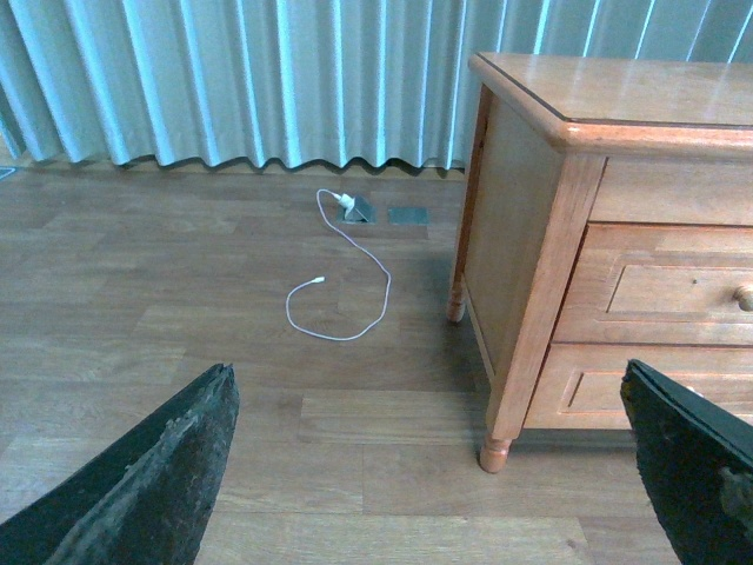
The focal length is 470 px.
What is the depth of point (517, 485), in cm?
67.4
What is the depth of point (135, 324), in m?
0.972
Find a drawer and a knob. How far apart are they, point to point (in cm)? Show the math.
Drawer: at (650, 283), depth ≈ 48.3 cm
Knob: at (744, 294), depth ≈ 48.7 cm
Offset across the image ≈ 10.2 cm
Depth offset = 48.7 − 48.3 = 0.4 cm
Distance = √(offset across the image² + depth offset²) = √(10.2² + 0.4²) = 10.2 cm
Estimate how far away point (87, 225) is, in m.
1.336
